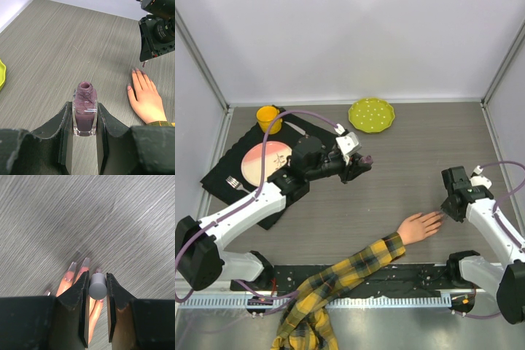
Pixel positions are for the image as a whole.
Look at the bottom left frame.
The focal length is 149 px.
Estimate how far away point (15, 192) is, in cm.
16.8
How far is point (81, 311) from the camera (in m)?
0.072
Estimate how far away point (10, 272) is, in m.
0.203
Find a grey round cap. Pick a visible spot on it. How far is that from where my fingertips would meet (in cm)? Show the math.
Where the fingertips would meet: pixel (99, 276), depth ≈ 14.9 cm
Grey round cap: pixel (97, 287), depth ≈ 12.6 cm
Ahead = object depth − fingertip depth = 12.6 − 14.9 = -2.3 cm
Right of the fingertips ≈ -0.1 cm
Down from the fingertips ≈ 0.6 cm
Straight-line distance = √(ahead² + right² + down²) = √((-2.3)² + (-0.1)² + 0.6²) = 2.4 cm
